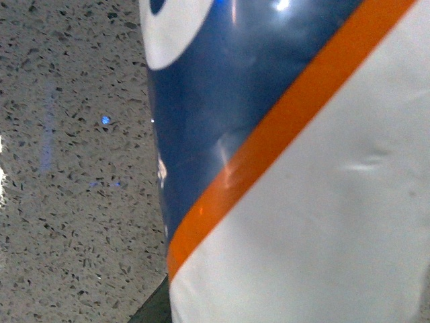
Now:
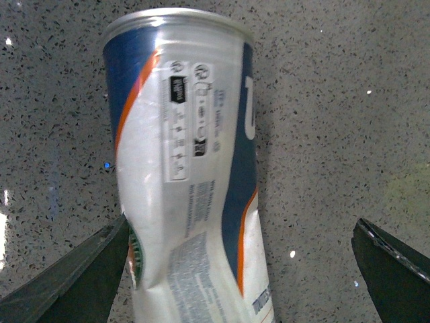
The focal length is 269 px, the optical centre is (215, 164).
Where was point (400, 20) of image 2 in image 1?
out of view
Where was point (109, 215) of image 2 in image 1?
[103, 191]
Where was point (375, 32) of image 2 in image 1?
out of view
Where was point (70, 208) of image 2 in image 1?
[48, 175]
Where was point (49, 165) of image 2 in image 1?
[20, 110]
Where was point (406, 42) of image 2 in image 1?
out of view
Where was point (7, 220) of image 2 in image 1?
out of view
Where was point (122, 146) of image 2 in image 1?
moved
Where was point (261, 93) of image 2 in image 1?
hidden
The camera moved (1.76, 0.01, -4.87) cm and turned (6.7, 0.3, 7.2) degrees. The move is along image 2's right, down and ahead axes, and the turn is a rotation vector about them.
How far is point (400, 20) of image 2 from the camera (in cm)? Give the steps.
Match in image 1: out of view, so can't triangulate
Estimated depth ≈ 21.1 cm
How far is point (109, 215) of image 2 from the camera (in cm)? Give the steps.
Match in image 1: (103, 191)
Lens distortion: small
Corrected for the turn = (103, 191) rotated by (-6.7, -0.3, -7.2) degrees = (105, 238)
Disparity in y = 238 - 215 = 23 px
Pixels from centre = 238 - 164 = 74 px
Depth = (focal length · move down - pixels from centre · move ahead) / disparity = (269 · 0.01 - 74 · (-4.87)) / 23 = (2.69 - (-360.38)) / 23 = 363.07 / 23 = 15.8 cm
